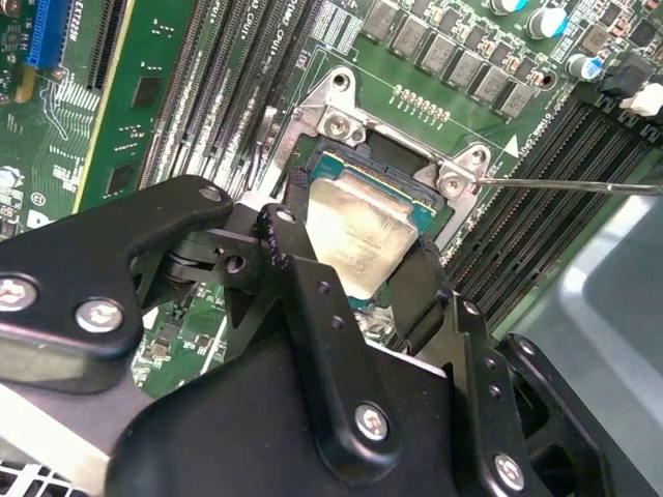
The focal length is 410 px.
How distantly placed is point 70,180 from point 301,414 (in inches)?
5.27

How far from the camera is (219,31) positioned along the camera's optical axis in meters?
0.13

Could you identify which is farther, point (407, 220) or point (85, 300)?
point (407, 220)

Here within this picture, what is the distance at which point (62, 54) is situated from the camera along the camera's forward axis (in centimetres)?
13.0

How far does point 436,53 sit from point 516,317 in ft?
0.39

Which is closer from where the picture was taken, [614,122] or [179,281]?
[179,281]

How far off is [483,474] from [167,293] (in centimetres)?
7.3

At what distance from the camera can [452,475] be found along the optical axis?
2.68 inches

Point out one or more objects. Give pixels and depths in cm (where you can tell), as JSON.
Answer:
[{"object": "thin wire locking lever", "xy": [570, 186]}, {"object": "cpu", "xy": [357, 233], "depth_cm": 14.4}]

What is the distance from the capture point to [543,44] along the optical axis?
131mm

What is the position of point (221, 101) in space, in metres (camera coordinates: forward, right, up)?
(0.136, -0.036, 0.048)

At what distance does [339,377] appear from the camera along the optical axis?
6.6cm

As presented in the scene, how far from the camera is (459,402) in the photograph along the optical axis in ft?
0.27

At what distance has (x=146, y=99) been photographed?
12.1 cm

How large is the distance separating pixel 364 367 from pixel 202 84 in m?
0.11

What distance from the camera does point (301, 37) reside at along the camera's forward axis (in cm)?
12.8

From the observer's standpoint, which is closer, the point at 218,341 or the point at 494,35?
the point at 494,35

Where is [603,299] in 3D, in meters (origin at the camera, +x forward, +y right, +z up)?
(0.156, 0.105, -0.020)
